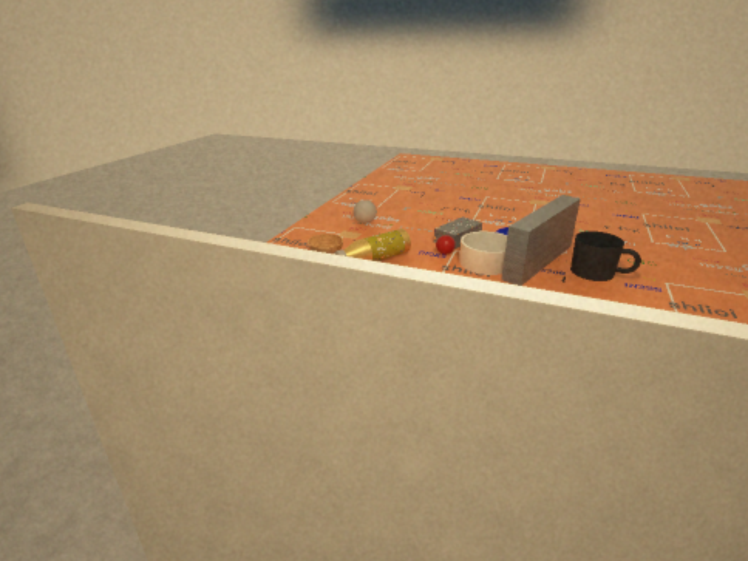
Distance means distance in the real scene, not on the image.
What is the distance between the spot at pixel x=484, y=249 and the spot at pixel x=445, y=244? 3.4 inches
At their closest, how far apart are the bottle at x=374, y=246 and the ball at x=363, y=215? 5.3 inches
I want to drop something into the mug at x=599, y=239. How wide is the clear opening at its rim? 3.1 inches
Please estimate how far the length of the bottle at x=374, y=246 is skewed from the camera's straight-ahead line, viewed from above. 57°
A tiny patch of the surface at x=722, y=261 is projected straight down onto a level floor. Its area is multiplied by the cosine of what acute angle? 0°
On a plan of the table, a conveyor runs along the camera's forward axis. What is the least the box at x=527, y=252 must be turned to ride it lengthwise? 42°
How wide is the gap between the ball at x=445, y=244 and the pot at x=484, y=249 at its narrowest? 0.6 inches
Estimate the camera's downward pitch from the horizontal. 28°
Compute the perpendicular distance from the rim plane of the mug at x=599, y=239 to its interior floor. 2.5 inches
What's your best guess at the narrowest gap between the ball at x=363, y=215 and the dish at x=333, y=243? 4.9 inches
